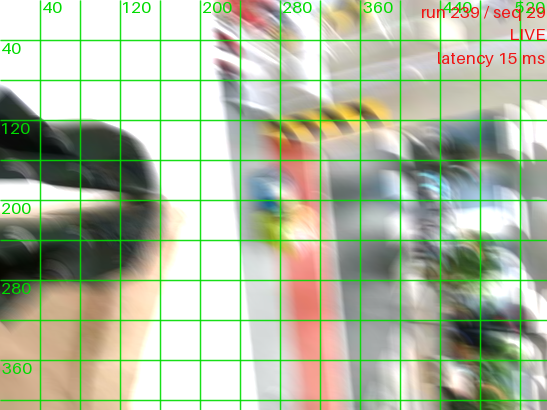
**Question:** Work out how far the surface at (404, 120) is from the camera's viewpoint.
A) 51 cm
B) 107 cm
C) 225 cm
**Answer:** C)

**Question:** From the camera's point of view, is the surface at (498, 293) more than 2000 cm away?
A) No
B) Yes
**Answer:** A)

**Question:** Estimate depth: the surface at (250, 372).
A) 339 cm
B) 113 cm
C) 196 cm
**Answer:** C)

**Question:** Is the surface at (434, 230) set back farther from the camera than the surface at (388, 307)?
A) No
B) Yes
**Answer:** B)

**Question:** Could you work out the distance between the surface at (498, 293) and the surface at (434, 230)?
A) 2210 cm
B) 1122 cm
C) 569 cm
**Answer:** C)

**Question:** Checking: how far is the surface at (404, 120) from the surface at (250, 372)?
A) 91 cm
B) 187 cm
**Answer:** B)

